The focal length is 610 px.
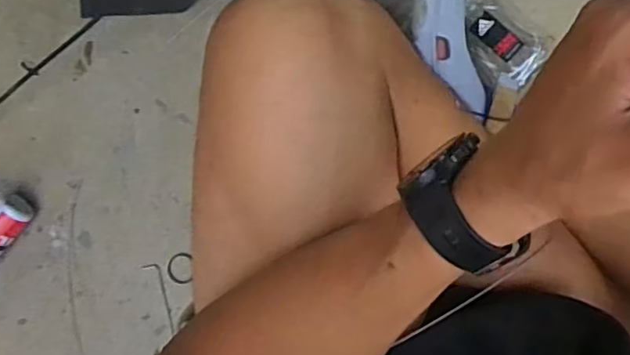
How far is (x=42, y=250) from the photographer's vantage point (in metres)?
0.712

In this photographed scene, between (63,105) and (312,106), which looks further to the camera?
(63,105)

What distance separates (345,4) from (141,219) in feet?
1.293

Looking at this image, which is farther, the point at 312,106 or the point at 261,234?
the point at 261,234

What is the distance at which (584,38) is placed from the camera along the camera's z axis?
258mm

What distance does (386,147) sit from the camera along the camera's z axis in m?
0.416

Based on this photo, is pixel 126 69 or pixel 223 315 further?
pixel 126 69

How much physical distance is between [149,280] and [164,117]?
0.605 ft

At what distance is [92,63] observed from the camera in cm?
69.8

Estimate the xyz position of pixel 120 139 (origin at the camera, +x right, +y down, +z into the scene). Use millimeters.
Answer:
(-222, -44, 700)

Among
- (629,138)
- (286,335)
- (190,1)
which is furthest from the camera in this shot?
(190,1)

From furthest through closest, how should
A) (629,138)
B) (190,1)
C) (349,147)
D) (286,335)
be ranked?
(190,1)
(349,147)
(286,335)
(629,138)

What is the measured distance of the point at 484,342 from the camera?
1.494 ft

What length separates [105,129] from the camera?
0.710m

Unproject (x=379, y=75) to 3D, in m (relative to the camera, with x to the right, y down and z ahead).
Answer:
(0.044, -0.068, 0.409)

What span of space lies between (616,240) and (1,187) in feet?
2.179

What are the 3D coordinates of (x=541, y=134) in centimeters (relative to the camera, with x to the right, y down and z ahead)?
(9.4, -1.8, 25.3)

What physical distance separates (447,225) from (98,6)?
1.851 ft

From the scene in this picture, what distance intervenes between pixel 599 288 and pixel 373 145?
244 mm

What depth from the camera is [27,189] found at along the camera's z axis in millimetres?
724

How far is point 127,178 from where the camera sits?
2.290 ft

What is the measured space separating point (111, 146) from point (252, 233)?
1.110 ft

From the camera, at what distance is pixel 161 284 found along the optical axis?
26.80 inches
